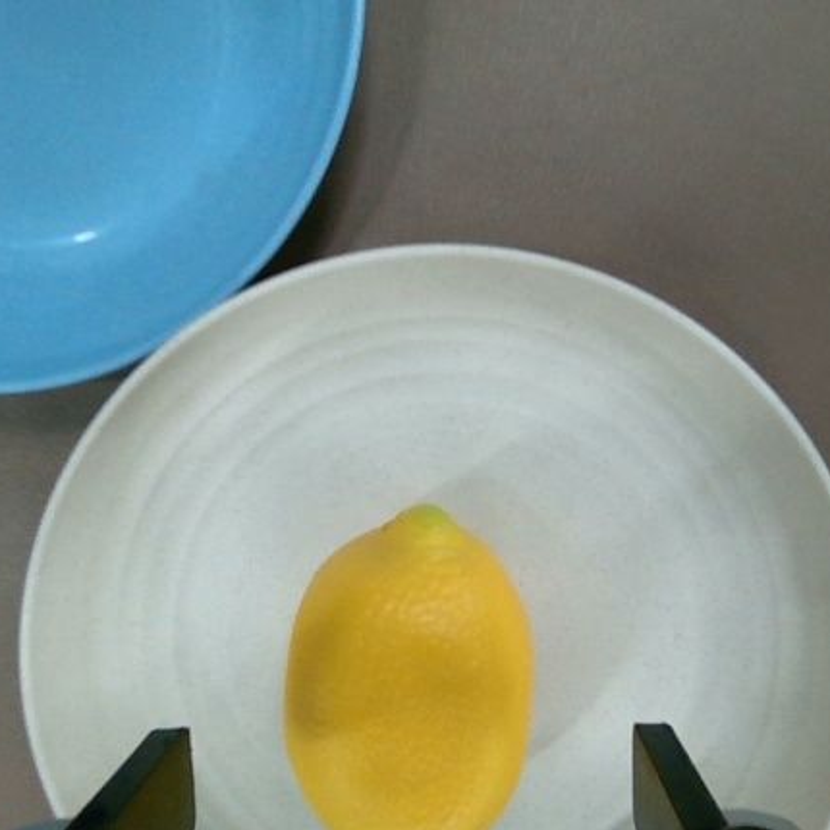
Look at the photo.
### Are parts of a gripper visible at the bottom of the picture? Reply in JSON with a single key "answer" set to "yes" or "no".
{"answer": "yes"}

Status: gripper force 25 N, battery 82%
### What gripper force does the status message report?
The reported gripper force is 25 N.

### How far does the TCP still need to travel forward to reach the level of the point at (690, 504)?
~0.045 m

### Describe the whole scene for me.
A yellow lemon sits on an off-white plate, with two dark gripper fingers reaching in from the bottom edge on either side of it. Part of a blue dish shows in the upper left corner. Everything rests on a plain brownish-grey surface.

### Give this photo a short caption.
Lemon on a pale plate

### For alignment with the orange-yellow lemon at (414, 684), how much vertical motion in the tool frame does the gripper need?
0.011 m up

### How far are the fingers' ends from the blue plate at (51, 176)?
~0.174 m

